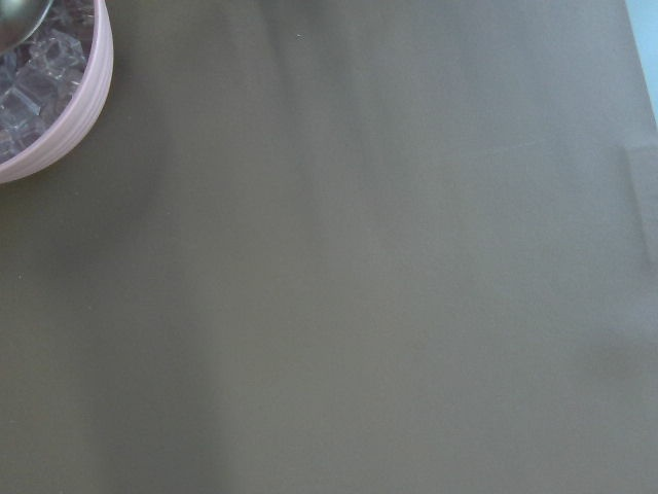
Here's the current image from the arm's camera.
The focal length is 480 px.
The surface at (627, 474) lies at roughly 374 mm from the camera.
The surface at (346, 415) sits 365 mm from the camera.
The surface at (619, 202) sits 386 mm from the camera.
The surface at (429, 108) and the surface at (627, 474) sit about 331 mm from each other.
